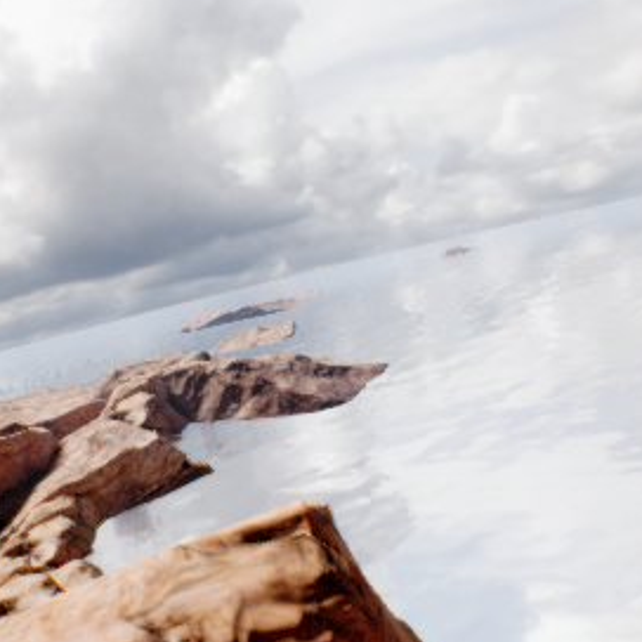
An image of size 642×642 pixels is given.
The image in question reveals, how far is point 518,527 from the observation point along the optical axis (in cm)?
6471

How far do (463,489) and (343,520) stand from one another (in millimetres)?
12238

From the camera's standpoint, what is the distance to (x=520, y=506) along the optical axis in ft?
226

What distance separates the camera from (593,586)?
5327 centimetres

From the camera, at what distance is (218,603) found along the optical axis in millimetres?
19946

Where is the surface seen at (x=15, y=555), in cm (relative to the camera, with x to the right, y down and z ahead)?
(-3190, 2460, 7518)

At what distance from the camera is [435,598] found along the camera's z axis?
55.9 m

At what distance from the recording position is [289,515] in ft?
80.8

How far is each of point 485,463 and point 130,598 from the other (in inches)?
2554

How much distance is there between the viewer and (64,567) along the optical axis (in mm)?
71985

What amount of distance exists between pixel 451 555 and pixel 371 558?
6842 mm

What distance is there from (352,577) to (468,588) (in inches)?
1460

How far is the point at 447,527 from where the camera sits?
221 feet

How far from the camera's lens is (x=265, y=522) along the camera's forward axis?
24218 millimetres

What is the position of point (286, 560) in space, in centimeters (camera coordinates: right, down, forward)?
(-109, 716, 2214)

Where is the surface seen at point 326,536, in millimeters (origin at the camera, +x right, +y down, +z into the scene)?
(99, 7381, 25408)
